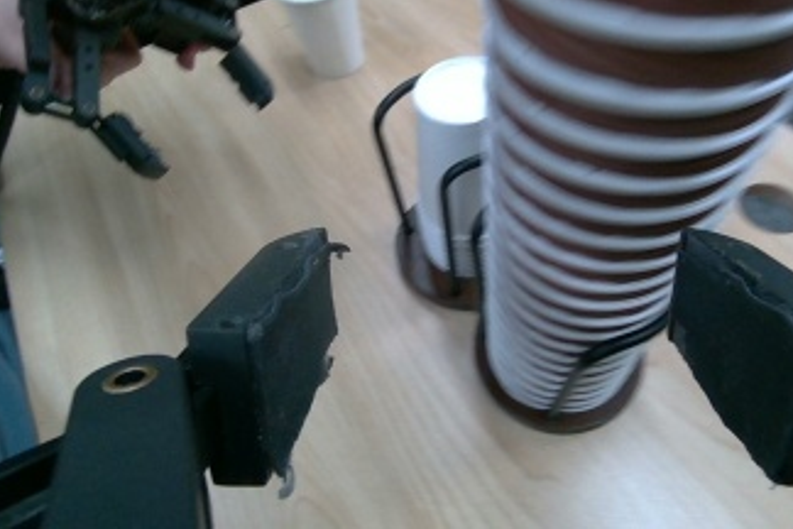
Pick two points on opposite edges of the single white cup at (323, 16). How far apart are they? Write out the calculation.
True span ≈ 6.0 cm
Endpoints: (292, 19), (358, 13)
Span in the image = √((358 − 292)² + (19 − 13)²) = 66 px
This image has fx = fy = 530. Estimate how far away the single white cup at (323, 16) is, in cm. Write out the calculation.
Depth = focal length × true span / span in the image = 530 × 6.0 / 66 = 48.2 cm
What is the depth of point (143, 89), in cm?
54.6
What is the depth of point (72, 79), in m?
0.284
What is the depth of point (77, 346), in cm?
37.7
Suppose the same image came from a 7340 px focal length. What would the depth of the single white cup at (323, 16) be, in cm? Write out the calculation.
Depth = focal length × true span / span in the image = 7340 × 6.0 / 66 = 667.3 cm
